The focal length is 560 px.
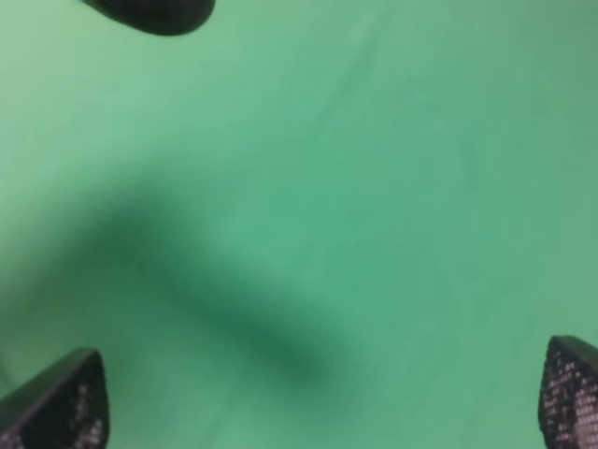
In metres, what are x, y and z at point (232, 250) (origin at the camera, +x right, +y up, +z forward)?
(-0.045, -0.015, 0.387)

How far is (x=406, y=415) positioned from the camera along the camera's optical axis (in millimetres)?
348

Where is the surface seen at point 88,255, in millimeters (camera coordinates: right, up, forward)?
(-140, -19, 381)

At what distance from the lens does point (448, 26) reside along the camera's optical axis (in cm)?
48.1

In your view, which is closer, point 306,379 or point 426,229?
point 306,379

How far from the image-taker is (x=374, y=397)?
351 mm

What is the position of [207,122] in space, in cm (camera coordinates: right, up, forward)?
(-6.8, 8.1, 42.9)

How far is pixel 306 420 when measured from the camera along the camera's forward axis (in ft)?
1.127

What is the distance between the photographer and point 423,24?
1.577 feet

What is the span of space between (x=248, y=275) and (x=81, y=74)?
0.211 m

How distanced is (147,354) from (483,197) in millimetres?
260

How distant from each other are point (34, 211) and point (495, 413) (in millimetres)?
332

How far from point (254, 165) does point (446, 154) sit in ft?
0.478

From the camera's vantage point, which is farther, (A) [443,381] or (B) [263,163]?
(B) [263,163]

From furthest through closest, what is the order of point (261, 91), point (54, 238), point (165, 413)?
point (261, 91), point (54, 238), point (165, 413)

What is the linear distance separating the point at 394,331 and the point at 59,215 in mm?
242

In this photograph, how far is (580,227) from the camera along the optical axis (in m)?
0.411

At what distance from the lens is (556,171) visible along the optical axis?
43.0 centimetres

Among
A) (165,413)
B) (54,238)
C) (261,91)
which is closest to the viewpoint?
(165,413)

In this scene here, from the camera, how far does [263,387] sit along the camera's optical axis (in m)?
0.350

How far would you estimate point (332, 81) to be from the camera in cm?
45.1

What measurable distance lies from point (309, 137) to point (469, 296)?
0.539ft

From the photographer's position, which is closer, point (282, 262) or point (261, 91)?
point (282, 262)
